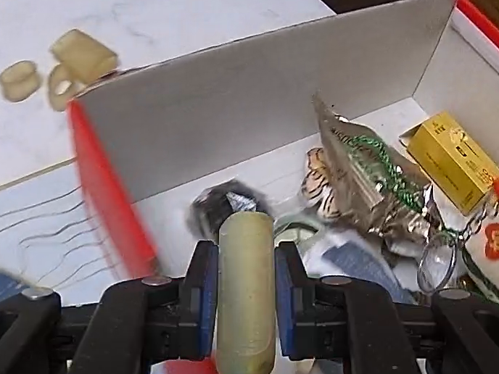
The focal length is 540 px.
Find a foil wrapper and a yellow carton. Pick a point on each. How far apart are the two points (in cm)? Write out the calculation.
Foil wrapper: at (381, 190), depth ≈ 28.9 cm
Yellow carton: at (441, 147), depth ≈ 36.9 cm
Gap across the image ≈ 6.8 cm
Depth gap = 36.9 - 28.9 = 8.0 cm
Straight-line distance = sqrt(gap across the image^2 + depth gap^2) = sqrt(6.8^2 + 8.0^2) = 10.5 cm
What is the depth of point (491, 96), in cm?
36.6
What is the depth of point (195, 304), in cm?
10.0
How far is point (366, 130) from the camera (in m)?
0.334
